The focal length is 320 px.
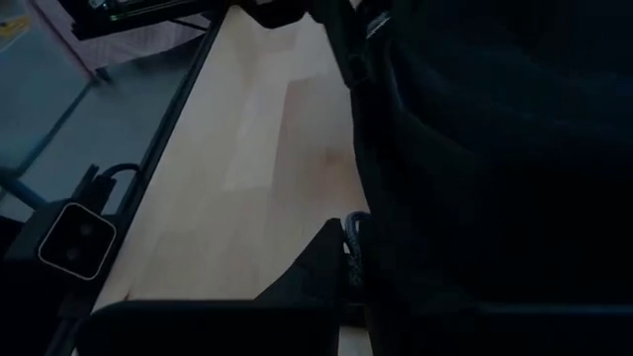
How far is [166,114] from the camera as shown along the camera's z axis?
0.352m

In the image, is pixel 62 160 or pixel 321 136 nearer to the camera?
pixel 321 136

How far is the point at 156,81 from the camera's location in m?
2.151

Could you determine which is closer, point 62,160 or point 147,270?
point 147,270

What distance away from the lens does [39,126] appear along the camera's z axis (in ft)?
7.005

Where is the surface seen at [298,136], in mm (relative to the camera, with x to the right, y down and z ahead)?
(-20, -37, 282)

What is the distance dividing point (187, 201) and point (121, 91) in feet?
7.793

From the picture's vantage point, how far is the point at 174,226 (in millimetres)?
250

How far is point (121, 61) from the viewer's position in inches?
89.98

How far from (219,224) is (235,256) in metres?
0.033

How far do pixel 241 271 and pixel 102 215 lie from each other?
0.131 m

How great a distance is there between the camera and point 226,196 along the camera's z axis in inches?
10.15

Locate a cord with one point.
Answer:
(352,246)

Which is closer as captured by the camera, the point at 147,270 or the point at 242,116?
the point at 147,270

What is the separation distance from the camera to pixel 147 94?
6.798ft

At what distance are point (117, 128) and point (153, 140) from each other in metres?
1.911

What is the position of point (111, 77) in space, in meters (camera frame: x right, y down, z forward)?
(-1.541, -0.749, 2.353)

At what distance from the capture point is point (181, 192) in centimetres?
27.2
